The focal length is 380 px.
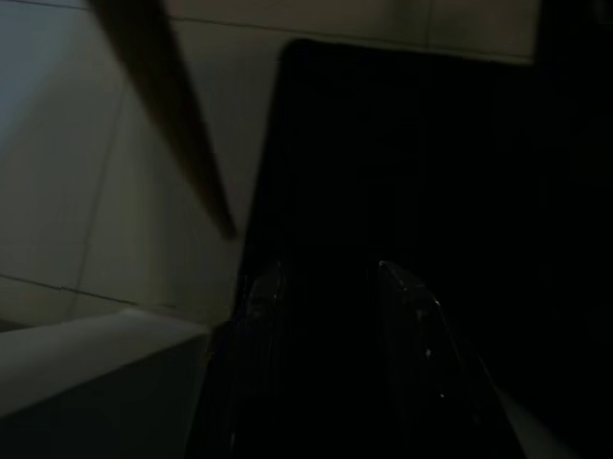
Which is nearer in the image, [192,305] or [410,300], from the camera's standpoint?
[410,300]

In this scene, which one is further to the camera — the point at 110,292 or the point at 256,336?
the point at 110,292

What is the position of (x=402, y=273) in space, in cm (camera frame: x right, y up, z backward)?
(2.3, -1.1, -9.7)

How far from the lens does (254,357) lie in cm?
7.1

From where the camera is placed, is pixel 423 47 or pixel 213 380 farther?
pixel 423 47

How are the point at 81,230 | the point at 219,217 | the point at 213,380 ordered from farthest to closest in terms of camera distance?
the point at 81,230
the point at 219,217
the point at 213,380

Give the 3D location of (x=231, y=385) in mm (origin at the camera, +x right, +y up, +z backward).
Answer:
(-13, -27, -66)

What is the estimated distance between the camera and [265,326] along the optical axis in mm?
77

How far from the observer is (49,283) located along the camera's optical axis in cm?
71.3

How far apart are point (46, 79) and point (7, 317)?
489 millimetres

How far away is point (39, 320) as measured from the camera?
0.710 meters

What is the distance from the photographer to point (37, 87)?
0.802 meters

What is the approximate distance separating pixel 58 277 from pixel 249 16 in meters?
0.638

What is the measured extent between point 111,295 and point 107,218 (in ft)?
0.479

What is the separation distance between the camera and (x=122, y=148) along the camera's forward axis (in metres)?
0.756

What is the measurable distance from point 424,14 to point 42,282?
35.76 inches

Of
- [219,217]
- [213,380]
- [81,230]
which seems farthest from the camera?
[81,230]

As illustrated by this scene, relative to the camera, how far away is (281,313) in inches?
3.16

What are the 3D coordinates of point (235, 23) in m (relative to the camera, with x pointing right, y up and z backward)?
(-0.154, 0.425, -0.791)

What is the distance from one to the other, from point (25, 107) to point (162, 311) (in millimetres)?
528

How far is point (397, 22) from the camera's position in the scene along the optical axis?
0.777 meters

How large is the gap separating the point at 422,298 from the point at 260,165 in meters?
0.666

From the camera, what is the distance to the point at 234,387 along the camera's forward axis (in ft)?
0.215
